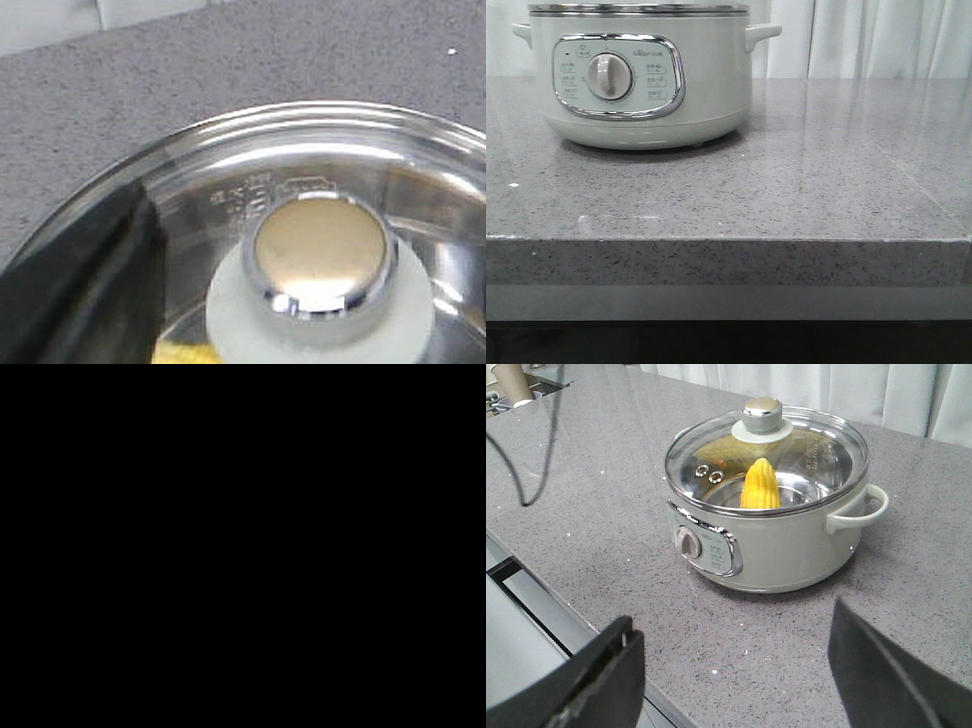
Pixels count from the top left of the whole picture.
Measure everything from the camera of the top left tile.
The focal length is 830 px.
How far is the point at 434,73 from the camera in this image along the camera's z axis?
57.3 cm

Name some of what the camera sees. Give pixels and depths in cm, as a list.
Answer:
- knob [318, 258]: 23.8 cm

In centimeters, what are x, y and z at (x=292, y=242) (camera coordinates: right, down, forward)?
(1.4, 1.7, 24.2)

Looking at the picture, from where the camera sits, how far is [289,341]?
9.84 inches

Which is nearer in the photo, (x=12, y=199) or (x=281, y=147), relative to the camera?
(x=281, y=147)

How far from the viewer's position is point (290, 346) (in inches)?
9.83

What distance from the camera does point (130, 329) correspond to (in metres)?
0.106

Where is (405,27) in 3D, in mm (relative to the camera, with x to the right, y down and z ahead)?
(122, -116, 610)

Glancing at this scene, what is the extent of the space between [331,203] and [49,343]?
6.72 inches

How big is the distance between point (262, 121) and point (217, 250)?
6.0 centimetres

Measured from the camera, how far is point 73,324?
0.088 m

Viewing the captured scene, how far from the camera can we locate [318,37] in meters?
0.607

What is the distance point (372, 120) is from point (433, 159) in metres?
0.031

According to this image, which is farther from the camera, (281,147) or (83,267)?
(281,147)

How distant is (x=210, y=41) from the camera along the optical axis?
2.013ft

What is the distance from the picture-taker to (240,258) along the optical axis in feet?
0.887

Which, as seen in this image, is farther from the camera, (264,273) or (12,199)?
(12,199)
